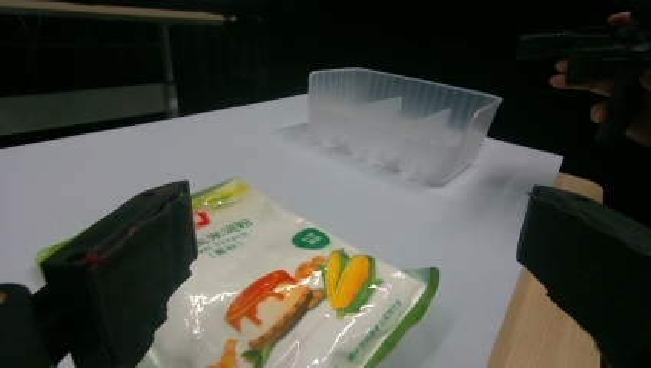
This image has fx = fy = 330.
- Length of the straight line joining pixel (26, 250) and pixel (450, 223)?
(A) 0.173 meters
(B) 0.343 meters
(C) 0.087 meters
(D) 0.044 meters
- (B)
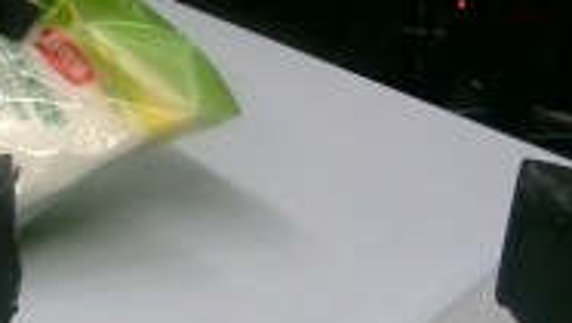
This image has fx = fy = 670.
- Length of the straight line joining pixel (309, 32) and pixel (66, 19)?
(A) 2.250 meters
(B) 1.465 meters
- (B)
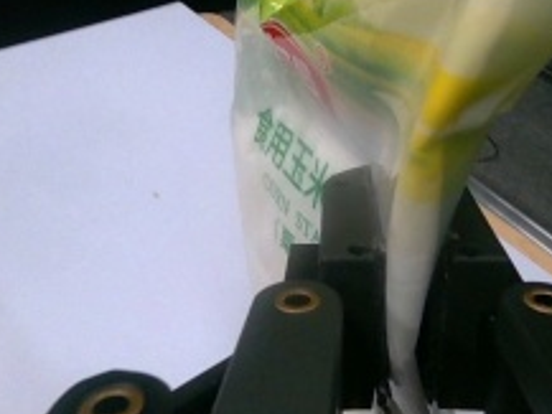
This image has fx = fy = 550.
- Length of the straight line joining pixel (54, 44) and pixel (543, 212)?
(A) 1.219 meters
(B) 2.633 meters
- (A)
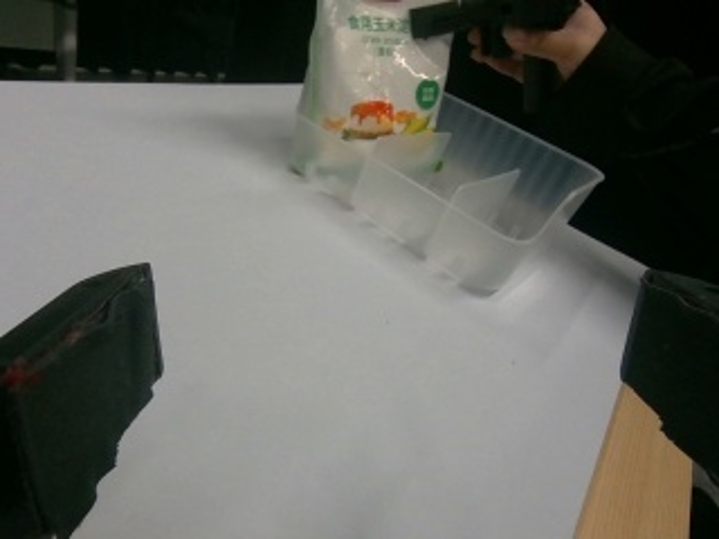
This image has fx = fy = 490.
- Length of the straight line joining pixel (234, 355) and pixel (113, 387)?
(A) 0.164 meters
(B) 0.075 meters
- (A)
